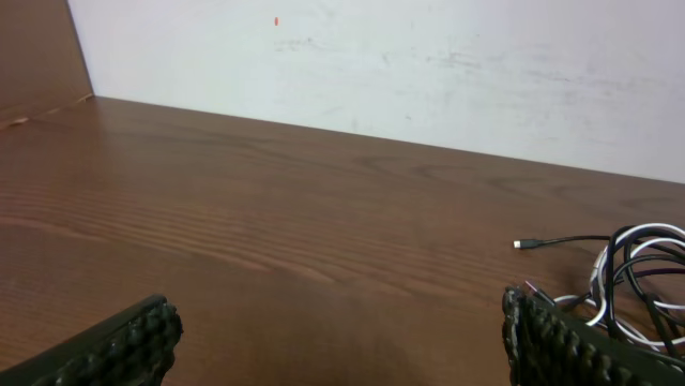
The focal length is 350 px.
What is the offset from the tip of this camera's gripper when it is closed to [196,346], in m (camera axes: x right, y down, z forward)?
(-0.110, 0.080, 0.160)

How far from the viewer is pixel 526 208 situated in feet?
1.52

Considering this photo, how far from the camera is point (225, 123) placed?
0.60m

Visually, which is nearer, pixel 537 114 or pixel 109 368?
pixel 109 368

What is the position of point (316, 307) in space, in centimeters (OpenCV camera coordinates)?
(-2.5, 9.7, 29.7)

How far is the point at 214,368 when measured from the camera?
0.24m

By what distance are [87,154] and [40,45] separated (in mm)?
229

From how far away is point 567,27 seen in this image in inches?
19.38

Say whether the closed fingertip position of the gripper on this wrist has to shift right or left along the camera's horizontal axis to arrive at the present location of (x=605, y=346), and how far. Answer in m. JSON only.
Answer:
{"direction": "right", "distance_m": 0.052}

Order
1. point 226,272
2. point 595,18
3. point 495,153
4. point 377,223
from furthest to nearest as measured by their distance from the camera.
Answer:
point 495,153, point 595,18, point 377,223, point 226,272

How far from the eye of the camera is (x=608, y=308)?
0.862 ft

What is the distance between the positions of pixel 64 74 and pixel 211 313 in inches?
22.34

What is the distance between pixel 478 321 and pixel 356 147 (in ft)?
1.12

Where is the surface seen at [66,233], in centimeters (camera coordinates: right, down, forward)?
(-27.7, 4.0, 34.2)

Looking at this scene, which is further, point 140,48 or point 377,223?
point 140,48

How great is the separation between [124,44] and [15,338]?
51.9 centimetres

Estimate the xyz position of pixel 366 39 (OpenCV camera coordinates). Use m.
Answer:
(0.032, -0.238, 0.536)

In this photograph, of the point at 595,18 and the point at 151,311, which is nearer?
the point at 151,311

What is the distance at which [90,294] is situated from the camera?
285mm

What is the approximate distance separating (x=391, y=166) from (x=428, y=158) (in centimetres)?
7.7

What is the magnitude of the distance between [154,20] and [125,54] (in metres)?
0.09

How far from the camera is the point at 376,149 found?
1.879 ft

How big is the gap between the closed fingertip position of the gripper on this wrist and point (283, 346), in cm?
19.3

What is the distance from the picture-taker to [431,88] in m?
0.56

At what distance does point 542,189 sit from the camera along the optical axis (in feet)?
1.69

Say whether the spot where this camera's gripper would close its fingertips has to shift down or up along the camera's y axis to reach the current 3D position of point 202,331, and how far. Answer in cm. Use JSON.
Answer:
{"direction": "down", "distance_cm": 7.3}

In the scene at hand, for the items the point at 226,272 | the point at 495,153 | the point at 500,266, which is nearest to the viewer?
the point at 226,272
